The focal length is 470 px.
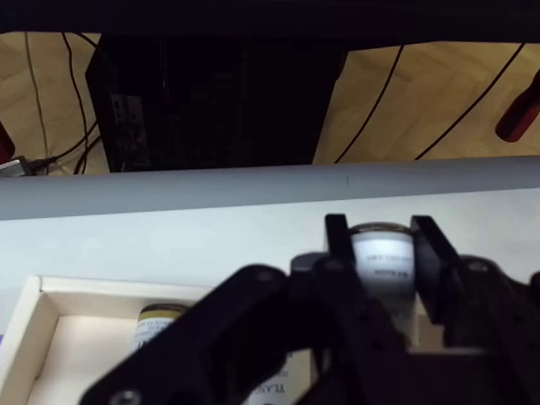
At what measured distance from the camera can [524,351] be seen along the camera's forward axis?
85 millimetres

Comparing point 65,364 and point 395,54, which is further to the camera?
point 395,54

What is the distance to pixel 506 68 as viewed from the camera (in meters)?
1.527

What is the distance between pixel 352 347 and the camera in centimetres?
8.7

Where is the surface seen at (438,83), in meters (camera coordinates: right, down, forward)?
(0.543, -0.384, 1.485)

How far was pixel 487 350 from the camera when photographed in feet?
0.314

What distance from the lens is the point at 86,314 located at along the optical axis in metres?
0.205

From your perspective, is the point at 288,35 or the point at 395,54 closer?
the point at 288,35

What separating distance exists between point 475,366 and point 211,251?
6.37 inches

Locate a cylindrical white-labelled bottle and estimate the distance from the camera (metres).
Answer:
(384, 265), 0.150 metres

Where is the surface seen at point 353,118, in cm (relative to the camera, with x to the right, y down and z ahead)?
(24.2, -24.2, 134.3)

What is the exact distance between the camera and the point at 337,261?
12.8cm

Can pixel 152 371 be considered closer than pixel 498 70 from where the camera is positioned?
Yes

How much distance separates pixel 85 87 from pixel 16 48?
0.785ft

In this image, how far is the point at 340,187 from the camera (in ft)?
0.889

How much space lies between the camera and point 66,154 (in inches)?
44.04

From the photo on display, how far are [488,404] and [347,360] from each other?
26 mm

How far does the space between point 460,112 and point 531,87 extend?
3.401ft
